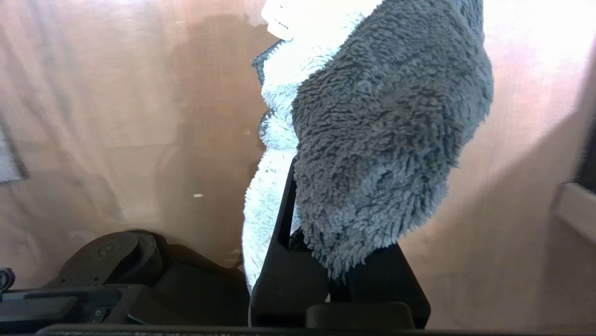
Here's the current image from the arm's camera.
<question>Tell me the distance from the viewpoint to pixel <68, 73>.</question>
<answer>That's 43.1 cm.</answer>
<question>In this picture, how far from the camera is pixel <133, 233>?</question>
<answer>Depth: 51.4 cm.</answer>
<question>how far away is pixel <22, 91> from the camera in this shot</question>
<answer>Depth: 44.0 cm.</answer>
